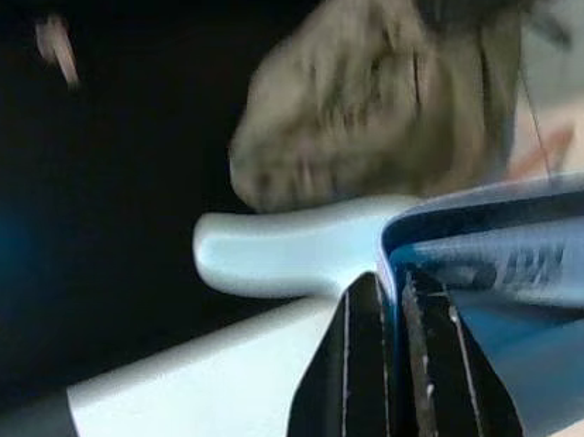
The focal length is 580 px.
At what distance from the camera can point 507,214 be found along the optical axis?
12.2cm

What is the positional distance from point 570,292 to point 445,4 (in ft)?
2.776

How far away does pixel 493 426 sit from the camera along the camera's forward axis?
7.1cm

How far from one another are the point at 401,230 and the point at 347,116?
0.982 meters

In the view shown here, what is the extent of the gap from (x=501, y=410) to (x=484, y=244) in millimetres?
53

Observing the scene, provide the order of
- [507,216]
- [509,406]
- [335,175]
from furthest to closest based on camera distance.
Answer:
[335,175] → [507,216] → [509,406]

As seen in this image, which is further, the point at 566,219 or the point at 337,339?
the point at 566,219

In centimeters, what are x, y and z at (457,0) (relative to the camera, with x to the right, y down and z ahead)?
(25.4, -33.5, 85.6)

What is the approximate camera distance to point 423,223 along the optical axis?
116 mm

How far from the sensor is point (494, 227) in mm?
121

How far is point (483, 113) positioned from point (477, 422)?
1.077 m

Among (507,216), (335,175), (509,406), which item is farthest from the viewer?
(335,175)

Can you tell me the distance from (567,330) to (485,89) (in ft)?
3.350

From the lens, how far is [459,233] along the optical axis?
117mm

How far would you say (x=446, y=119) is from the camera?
1045 mm

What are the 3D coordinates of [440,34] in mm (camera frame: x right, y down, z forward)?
(237, -294, 892)

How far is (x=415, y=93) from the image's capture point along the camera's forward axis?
1036mm

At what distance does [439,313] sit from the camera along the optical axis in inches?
3.45

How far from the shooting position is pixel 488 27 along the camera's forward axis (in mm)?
830

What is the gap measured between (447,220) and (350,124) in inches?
38.38

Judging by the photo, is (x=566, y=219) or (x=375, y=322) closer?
(x=375, y=322)

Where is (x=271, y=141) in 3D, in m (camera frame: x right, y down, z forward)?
(-0.040, -0.156, 1.166)

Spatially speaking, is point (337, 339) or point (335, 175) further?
point (335, 175)
